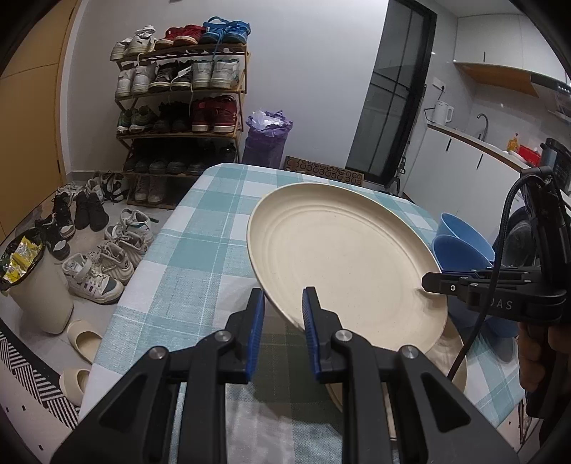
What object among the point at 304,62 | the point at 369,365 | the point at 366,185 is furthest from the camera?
the point at 366,185

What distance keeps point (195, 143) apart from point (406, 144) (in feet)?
5.950

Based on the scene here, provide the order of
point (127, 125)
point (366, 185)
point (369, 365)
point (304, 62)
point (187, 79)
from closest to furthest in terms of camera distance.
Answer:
1. point (369, 365)
2. point (187, 79)
3. point (127, 125)
4. point (304, 62)
5. point (366, 185)

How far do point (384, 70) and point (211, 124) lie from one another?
5.271ft

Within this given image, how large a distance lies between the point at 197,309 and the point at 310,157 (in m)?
1.161

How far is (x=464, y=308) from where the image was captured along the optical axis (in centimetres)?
19.3

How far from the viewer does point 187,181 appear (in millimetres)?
1276

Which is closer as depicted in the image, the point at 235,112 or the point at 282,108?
the point at 235,112

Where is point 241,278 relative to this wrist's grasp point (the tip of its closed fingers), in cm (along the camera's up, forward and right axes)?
(-1.6, 13.4, -5.3)

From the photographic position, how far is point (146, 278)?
8.85 inches

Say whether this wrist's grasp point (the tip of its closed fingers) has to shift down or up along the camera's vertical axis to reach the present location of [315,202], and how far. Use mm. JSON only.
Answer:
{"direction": "up", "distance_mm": 71}

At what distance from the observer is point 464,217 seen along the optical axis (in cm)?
118.6

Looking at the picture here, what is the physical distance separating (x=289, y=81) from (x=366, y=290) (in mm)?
1149

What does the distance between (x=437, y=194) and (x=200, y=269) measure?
6.273 ft

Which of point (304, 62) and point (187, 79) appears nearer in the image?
point (187, 79)

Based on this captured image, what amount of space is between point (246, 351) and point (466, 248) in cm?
40.3

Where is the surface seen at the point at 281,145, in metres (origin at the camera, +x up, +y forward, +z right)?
(0.421, 0.951, -0.015)

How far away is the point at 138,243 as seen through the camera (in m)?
0.686

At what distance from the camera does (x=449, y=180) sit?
52.97 inches

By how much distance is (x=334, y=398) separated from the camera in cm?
14.6

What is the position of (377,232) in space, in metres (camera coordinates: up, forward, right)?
(0.005, 0.231, 0.105)

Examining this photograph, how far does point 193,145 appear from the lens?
104.4 cm

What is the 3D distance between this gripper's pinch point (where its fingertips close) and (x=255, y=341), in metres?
0.052

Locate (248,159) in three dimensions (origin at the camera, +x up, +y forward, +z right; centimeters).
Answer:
(34.3, 91.2, -15.7)

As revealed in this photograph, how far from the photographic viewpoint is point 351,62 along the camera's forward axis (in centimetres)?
86.1

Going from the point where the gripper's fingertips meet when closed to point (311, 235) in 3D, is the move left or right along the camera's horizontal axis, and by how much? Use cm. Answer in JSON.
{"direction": "right", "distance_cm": 2.5}

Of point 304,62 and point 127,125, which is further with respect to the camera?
point 304,62
